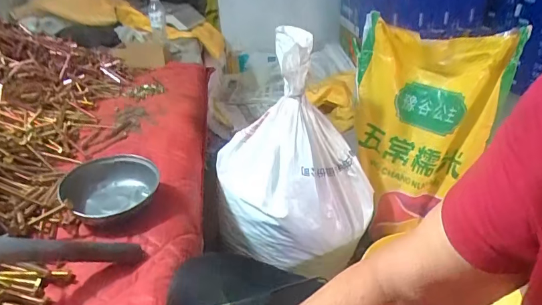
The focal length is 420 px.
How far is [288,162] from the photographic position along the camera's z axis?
0.77 meters

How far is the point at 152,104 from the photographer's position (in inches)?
42.35

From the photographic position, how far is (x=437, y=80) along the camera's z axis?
87.8 centimetres

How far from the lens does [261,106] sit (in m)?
2.21

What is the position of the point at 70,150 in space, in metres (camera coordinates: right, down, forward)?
(-0.394, -0.003, 0.820)

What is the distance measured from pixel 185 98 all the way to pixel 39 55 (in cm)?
41.3

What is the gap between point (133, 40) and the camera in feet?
5.18

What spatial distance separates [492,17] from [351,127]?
4.073 feet

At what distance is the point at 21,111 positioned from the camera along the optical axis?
906 mm

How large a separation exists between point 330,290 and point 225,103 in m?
1.92

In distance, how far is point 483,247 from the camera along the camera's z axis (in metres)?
0.27

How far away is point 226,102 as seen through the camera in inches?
87.51

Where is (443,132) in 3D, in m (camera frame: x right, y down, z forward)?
(0.347, -0.040, 0.837)

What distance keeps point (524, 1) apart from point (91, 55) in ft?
7.16

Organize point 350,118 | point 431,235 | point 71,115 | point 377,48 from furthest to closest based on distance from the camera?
point 350,118, point 71,115, point 377,48, point 431,235

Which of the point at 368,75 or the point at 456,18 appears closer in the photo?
the point at 368,75

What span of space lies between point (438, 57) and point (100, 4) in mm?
1669

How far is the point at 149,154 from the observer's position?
2.600 feet

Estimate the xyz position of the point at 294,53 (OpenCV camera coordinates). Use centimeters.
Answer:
(4.5, -18.7, 78.4)

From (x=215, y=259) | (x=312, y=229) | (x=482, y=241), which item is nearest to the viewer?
(x=482, y=241)

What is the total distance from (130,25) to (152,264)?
1677 mm

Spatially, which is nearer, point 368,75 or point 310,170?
point 310,170
